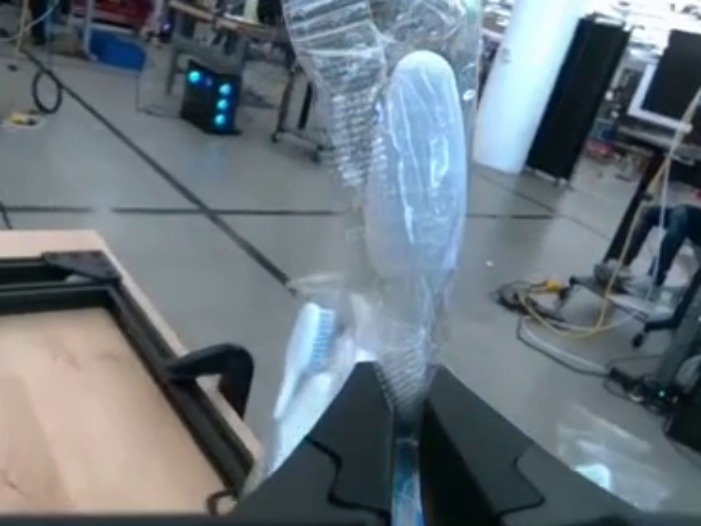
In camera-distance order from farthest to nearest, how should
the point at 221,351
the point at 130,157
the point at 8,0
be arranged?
1. the point at 8,0
2. the point at 130,157
3. the point at 221,351

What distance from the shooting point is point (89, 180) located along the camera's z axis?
3.248 m

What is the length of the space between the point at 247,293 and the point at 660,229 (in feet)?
7.889

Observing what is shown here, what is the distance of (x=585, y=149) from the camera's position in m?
6.112

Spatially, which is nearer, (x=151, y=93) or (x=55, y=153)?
(x=55, y=153)

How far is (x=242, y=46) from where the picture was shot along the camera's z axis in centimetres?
535.0

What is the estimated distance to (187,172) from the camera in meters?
3.831

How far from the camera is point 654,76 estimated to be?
10.990 ft

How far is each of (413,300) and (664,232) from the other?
3.805 metres

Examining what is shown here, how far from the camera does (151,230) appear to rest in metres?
2.882

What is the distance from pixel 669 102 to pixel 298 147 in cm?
286.6

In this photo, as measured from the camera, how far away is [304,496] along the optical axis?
0.061 meters

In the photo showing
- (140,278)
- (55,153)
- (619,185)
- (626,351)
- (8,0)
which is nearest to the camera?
(140,278)

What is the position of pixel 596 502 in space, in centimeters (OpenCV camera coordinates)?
(2.4, 2.4, 6.0)

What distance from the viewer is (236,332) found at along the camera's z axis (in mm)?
2250

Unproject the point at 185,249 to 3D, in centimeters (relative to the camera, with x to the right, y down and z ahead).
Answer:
(-75.1, -5.9, 278.3)

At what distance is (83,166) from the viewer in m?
3.432

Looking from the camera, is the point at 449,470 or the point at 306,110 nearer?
the point at 449,470

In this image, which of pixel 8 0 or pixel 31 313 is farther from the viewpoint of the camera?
pixel 8 0

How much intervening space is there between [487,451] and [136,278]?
250.4 centimetres

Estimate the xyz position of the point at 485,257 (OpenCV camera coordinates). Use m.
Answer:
(0.851, -0.034, 3.891)

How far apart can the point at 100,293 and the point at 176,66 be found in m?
5.558

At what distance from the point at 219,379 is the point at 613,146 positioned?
21.699ft
